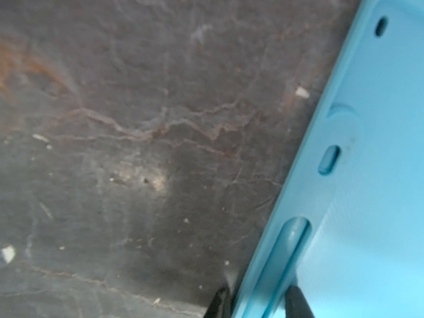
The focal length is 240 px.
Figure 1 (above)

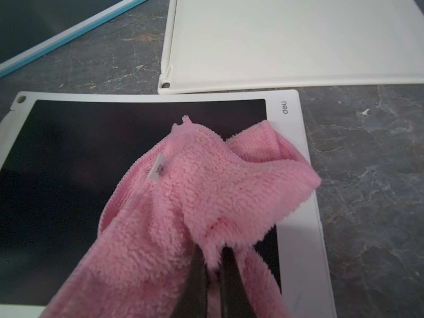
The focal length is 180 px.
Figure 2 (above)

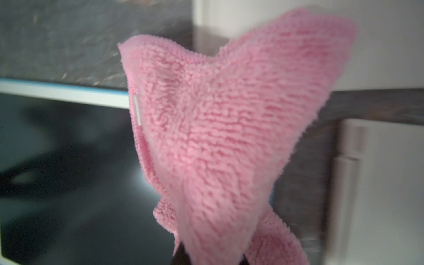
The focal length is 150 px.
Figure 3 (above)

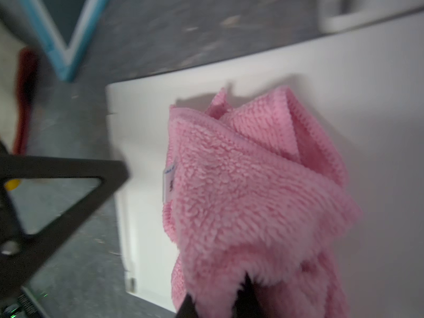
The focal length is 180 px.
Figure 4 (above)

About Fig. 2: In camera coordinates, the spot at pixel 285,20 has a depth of 7.3 inches.
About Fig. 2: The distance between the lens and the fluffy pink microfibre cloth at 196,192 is 3.6 inches.
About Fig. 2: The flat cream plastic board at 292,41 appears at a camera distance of 6.8 inches.
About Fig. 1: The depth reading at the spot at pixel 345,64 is 2.3 inches.
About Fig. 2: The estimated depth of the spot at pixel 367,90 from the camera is 5.8 inches.
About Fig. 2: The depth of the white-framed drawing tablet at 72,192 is 5.2 inches.
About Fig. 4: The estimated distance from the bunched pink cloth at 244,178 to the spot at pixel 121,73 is 5.0 inches.
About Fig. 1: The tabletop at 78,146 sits 2.9 inches from the camera.
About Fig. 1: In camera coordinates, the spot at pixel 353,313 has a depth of 3.4 inches.
